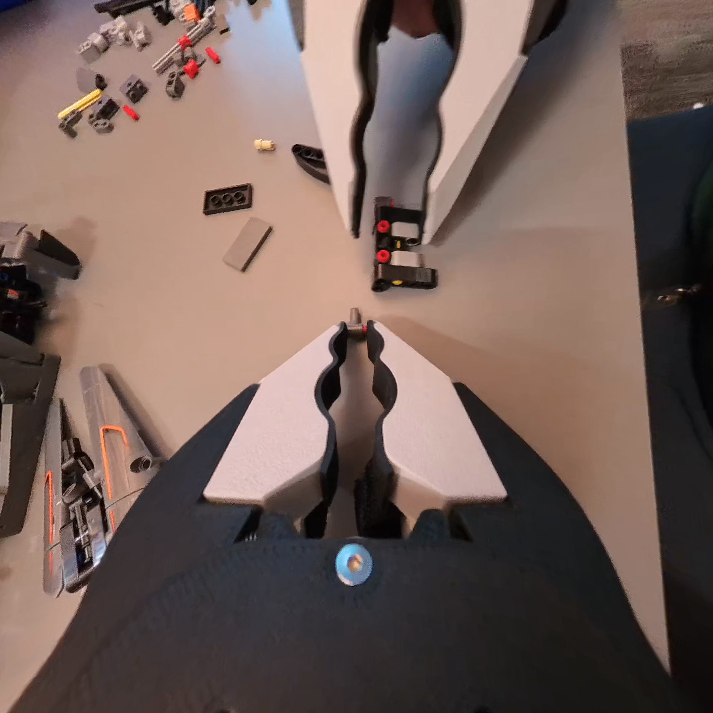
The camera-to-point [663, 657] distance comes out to 0.11 metres.
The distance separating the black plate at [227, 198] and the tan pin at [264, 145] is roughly 0.04 metres.
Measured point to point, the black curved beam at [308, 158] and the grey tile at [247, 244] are 0.06 metres apart.
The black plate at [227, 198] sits 0.19 metres from the camera.
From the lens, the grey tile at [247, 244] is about 0.18 metres away.
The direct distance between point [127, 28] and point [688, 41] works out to 1.56 metres.
